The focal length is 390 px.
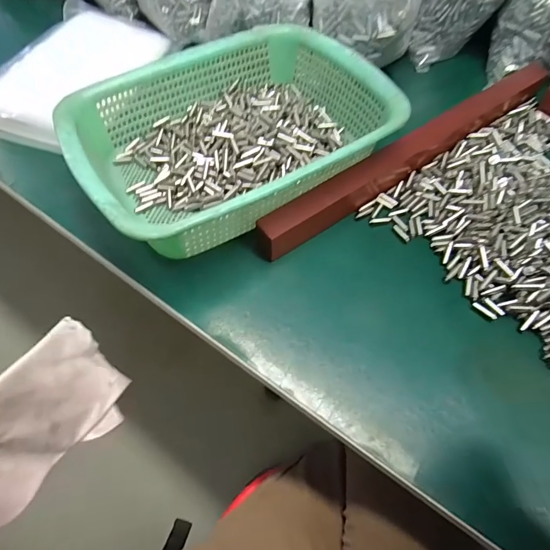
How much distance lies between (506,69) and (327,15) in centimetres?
22.9

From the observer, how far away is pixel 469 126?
433mm

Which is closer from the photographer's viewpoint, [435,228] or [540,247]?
[540,247]

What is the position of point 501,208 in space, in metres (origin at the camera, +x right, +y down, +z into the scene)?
(0.210, -0.062, 0.363)

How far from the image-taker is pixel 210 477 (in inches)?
40.19

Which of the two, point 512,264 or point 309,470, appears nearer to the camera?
point 512,264

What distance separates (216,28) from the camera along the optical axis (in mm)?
487

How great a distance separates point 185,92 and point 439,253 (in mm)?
322

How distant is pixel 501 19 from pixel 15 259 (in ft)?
5.991

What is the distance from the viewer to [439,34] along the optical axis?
19.32 inches

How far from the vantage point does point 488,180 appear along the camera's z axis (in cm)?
39.3

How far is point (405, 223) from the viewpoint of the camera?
0.385 meters

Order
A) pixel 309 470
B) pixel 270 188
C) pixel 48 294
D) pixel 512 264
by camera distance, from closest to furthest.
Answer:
pixel 270 188 < pixel 512 264 < pixel 309 470 < pixel 48 294

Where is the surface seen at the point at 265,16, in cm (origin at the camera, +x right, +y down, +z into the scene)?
(-1.2, -30.2, 45.0)

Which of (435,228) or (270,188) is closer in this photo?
(270,188)

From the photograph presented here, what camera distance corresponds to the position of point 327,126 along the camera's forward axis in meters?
0.417

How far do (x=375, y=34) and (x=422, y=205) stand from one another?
8.34 inches

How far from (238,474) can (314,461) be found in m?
0.651

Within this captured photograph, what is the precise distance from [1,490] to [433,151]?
472 millimetres

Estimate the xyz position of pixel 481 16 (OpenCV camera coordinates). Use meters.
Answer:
(0.249, -0.312, 0.471)

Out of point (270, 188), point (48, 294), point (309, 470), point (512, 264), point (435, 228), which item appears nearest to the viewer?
point (270, 188)

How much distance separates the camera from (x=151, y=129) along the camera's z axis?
1.416ft

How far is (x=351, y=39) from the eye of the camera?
17.53 inches
